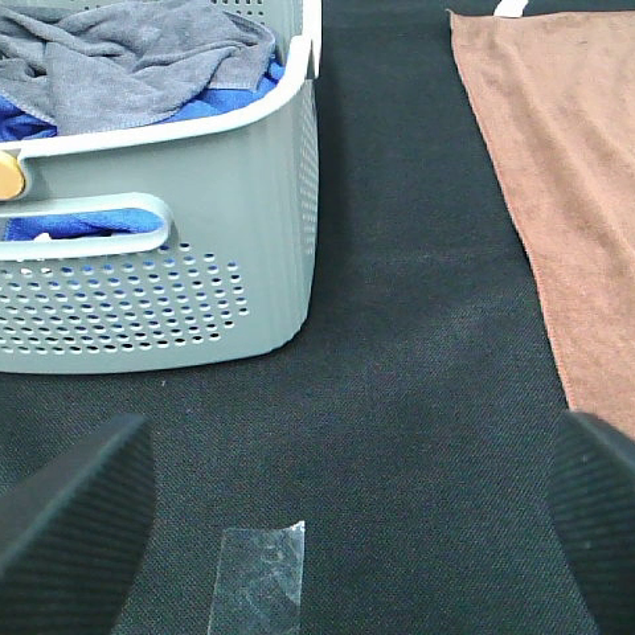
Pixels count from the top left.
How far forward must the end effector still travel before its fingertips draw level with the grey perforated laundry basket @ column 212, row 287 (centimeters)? Something like 23.0 cm.
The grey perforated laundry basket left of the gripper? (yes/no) Yes
